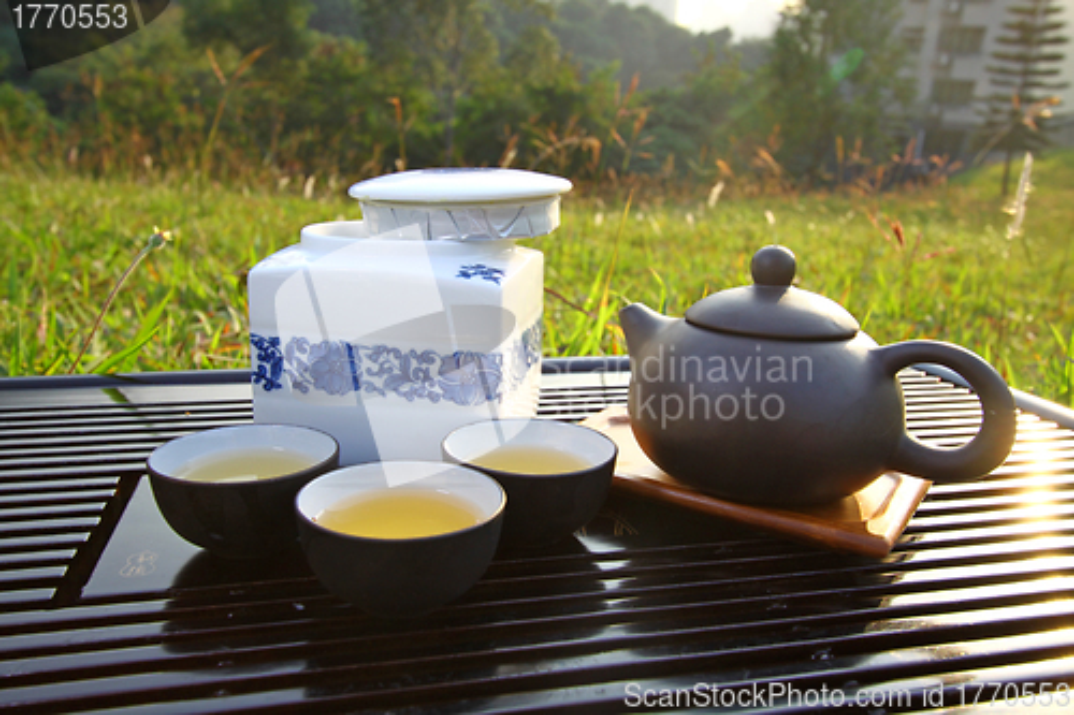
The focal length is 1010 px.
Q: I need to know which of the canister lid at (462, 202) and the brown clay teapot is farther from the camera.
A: The canister lid
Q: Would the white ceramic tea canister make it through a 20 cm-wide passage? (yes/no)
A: Yes
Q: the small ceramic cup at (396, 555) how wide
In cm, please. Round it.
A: 6 cm
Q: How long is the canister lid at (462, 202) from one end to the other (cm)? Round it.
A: 8 cm
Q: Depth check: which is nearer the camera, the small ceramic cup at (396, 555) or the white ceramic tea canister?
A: The small ceramic cup
